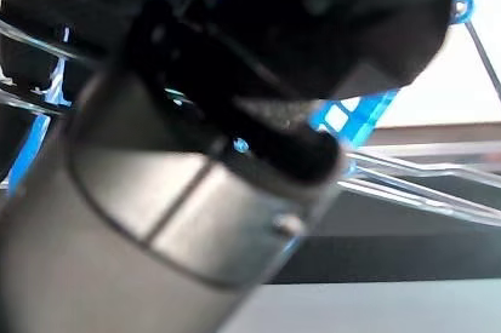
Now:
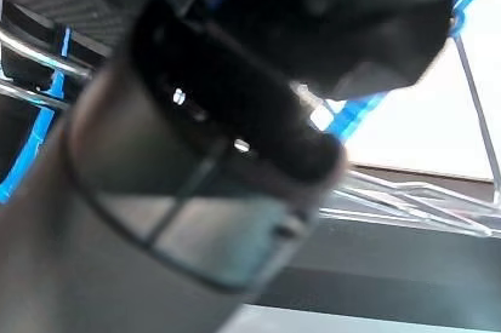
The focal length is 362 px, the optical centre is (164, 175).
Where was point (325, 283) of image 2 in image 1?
[365, 242]
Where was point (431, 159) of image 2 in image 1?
[443, 105]
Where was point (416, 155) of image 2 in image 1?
[427, 104]
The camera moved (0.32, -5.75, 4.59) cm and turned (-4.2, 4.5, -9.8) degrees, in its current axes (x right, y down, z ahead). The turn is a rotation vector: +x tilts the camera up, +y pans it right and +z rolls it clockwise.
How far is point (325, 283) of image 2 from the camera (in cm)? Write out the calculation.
Same point in image 1: (365, 242)
Lens distortion: small
Corrected for the turn = (365, 242) rotated by (4.2, -4.5, 9.8) degrees = (316, 242)
Disparity in y = 242 - 283 = -41 px
Pixels from centre = 242 - 175 = 67 px
Depth = (focal length × move down - pixels from centre × move ahead) / disparity = (362 × (-5.75) - 67 × 4.59) / (-41) = (-2081.5 - 307.53) / (-41) = -2389.03 / (-41) = 58.3 cm
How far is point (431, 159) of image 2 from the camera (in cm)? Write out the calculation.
Same point in image 1: (443, 105)
Lens distortion: small
Corrected for the turn = (443, 105) rotated by (4.2, -4.5, 9.8) degrees = (413, 126)
Disparity in y = 126 - 159 = -33 px
Pixels from centre = 126 - 175 = -49 px
Depth = (focal length × move down - pixels from centre × move ahead) / disparity = (362 × (-5.75) - (-49) × 4.59) / (-33) = (-2081.5 - (-224.91)) / (-33) = -1856.59 / (-33) = 56.3 cm
